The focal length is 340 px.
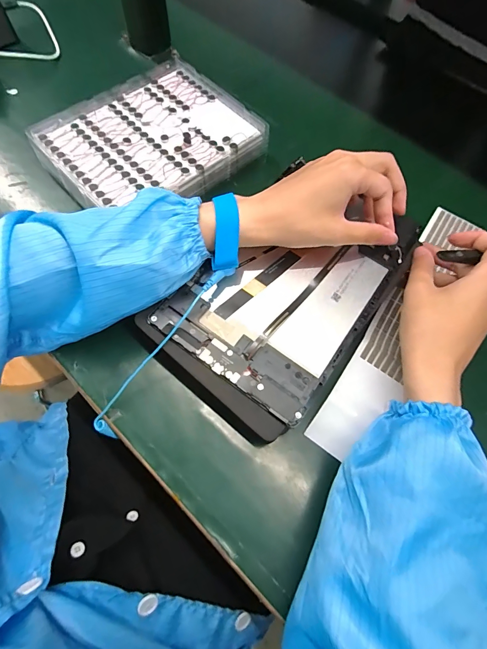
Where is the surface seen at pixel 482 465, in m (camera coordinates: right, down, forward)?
(0.152, 0.090, 0.218)

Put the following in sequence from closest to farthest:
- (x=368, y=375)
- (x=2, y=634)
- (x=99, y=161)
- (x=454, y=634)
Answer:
(x=454, y=634) → (x=2, y=634) → (x=368, y=375) → (x=99, y=161)

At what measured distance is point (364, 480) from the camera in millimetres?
225

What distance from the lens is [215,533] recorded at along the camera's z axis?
0.843 ft

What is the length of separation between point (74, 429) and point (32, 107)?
17.73 inches

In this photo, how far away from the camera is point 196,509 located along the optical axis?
0.868ft

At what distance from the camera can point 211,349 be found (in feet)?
0.910

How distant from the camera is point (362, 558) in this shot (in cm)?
20.2

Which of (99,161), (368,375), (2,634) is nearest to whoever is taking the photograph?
(2,634)

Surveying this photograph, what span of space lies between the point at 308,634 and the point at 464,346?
0.715 ft

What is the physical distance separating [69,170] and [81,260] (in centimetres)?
17.7

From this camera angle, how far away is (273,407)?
0.264m

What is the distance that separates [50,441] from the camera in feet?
1.434

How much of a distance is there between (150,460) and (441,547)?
0.678ft

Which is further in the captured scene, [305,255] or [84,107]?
[84,107]

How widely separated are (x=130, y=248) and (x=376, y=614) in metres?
0.276

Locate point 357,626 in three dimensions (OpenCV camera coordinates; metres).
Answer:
(0.063, 0.167, 0.189)

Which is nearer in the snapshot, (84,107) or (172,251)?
(172,251)

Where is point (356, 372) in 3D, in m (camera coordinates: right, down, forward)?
(0.102, 0.044, 0.310)

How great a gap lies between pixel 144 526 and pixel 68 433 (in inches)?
6.01

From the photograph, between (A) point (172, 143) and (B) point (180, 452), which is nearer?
(B) point (180, 452)

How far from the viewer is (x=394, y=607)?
18.2cm

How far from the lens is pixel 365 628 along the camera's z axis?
187mm
